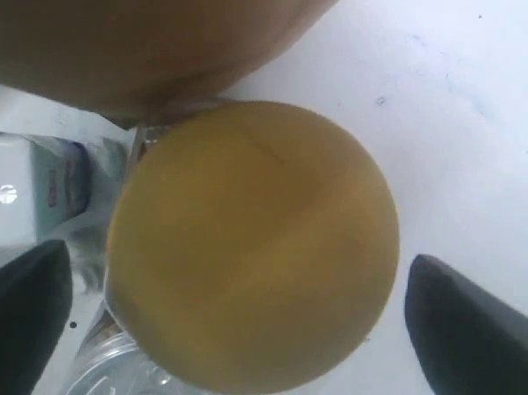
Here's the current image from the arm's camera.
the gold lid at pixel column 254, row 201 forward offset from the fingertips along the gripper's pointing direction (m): 0.016
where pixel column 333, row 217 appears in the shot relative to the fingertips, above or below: above
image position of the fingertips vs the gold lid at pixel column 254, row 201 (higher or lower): lower
